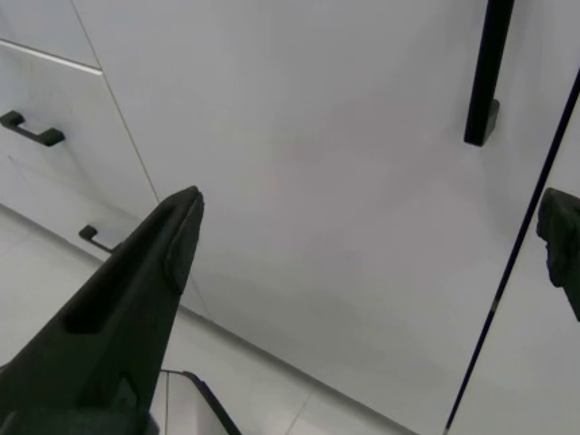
Query: Point <279, 300> nearer to the lens than the white cabinet door near <317, 172>?
a: Yes
b: No
Result: b
Query: distance from point <427, 104> to the white cabinet door near <317, 172>?
a: 115 mm
b: 242 mm
Result: a
Query: How far from the camera would you say point <203, 305> is?
a: 1495 mm
b: 699 mm
Result: b
Query: Say whether point <522, 376> is located less than 150 mm from the camera that shot this.
a: No
b: Yes
Result: a
